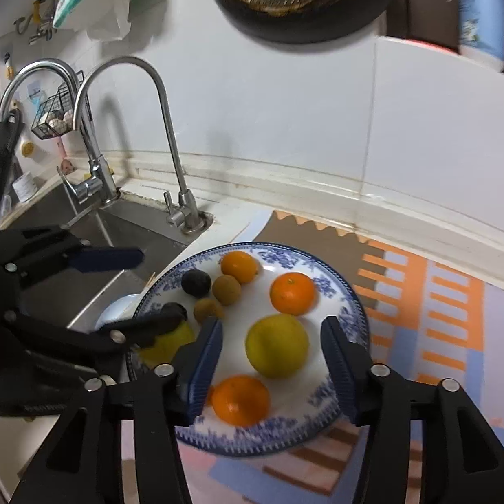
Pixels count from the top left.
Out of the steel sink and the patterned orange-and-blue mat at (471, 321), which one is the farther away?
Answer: The steel sink is further.
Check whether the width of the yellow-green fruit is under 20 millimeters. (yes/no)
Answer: No.
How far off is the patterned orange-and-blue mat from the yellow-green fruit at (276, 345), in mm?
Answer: About 216 millimeters apart.
